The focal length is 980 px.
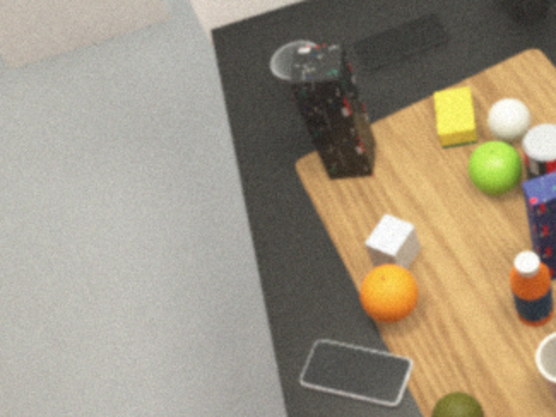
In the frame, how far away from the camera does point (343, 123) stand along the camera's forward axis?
1.422 metres

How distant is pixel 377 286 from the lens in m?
1.313

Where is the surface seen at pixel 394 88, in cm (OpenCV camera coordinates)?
(19.1, -20.1, 161.5)

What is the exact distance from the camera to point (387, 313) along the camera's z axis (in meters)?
1.311

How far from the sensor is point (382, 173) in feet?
4.973

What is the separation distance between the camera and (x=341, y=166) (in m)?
1.506

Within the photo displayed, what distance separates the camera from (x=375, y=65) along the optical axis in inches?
64.83

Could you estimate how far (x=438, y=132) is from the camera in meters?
1.481

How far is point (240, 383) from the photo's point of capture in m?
2.394

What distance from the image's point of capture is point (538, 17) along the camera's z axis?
1601 millimetres
